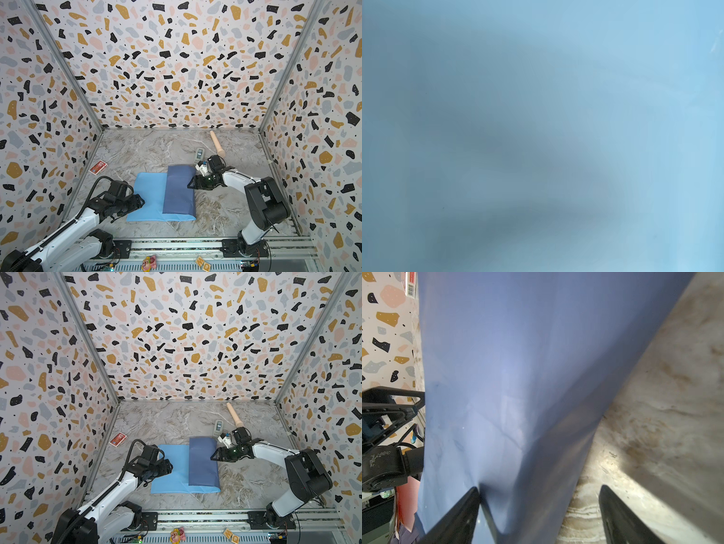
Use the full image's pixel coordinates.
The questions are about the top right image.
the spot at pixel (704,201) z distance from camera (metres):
0.16
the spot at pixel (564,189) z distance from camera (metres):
0.14
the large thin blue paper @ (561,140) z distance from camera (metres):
0.14
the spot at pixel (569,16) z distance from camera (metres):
0.14
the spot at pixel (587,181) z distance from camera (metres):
0.14
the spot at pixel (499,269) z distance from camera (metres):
0.13
